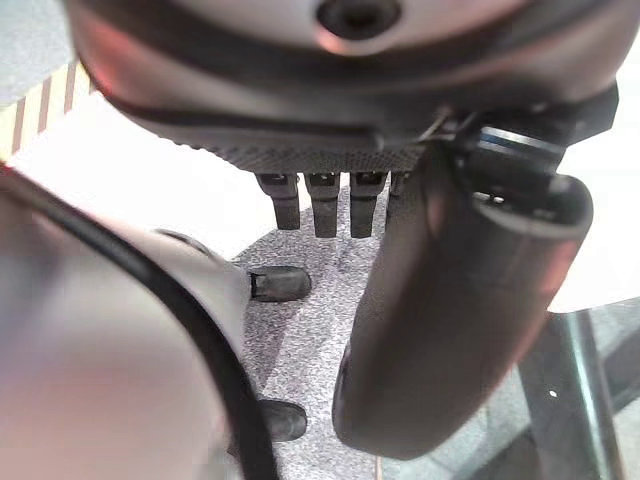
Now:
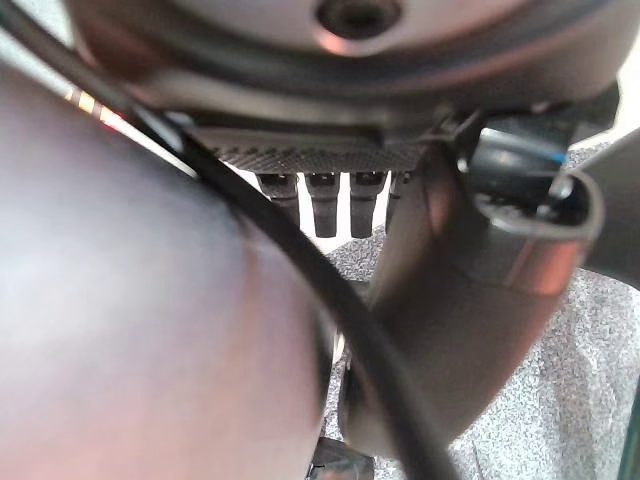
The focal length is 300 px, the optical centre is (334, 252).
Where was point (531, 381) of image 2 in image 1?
hidden
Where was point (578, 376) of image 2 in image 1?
hidden
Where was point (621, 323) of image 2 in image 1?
hidden
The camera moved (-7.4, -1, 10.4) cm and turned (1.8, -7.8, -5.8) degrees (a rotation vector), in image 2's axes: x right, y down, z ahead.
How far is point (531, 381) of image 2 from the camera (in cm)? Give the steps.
Match in image 1: hidden, so can't triangulate
Estimated depth ≈ 50.1 cm
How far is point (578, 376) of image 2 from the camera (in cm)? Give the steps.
Match in image 1: hidden, so can't triangulate
Estimated depth ≈ 50.2 cm
